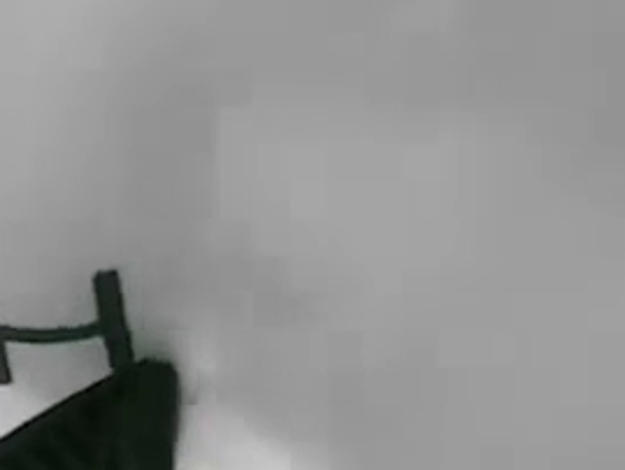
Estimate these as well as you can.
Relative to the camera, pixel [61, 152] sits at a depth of 5.4 inches.
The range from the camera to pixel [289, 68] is 5.3 inches.
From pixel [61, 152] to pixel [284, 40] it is 1.3 inches.
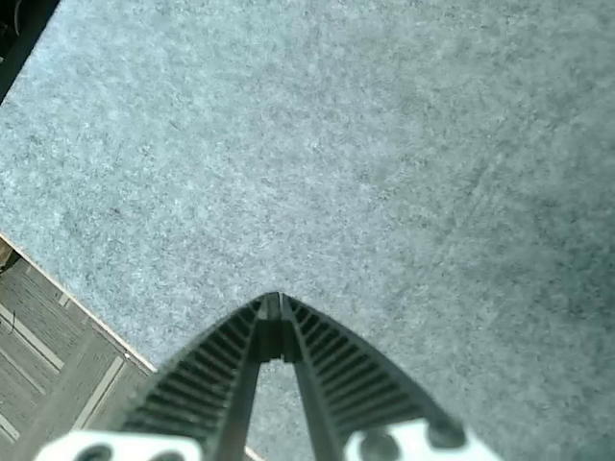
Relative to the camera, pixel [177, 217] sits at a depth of 12.9 inches.
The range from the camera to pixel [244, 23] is 12.8 inches.
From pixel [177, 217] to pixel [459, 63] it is 8.8 inches.
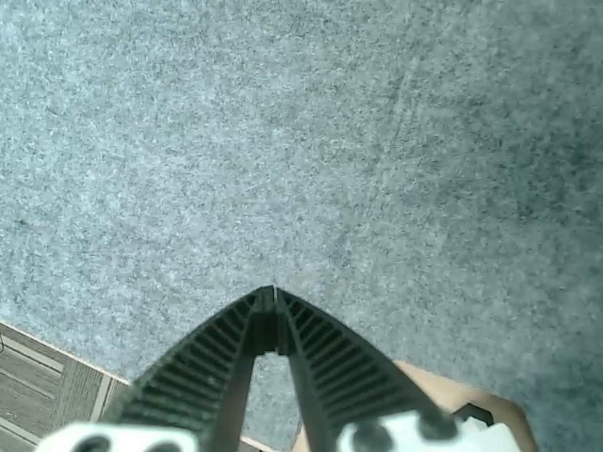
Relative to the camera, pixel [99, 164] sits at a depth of 11.1 inches.
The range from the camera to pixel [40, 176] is 11.5 inches.
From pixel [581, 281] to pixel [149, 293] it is 10.1 inches.
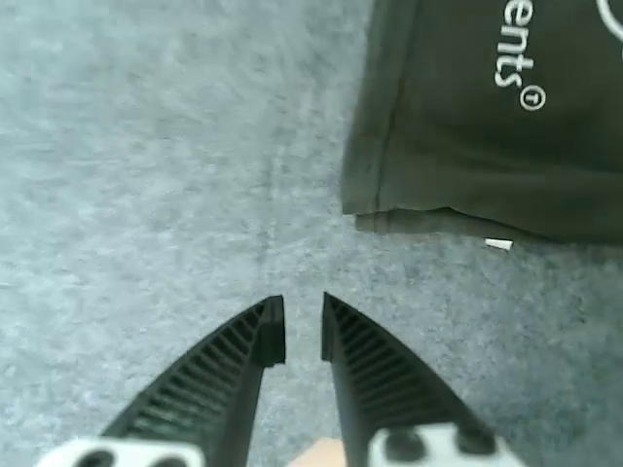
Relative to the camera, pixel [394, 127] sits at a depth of 9.3 inches.
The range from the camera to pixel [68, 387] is 11.0 inches.
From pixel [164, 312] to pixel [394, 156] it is 6.4 inches.
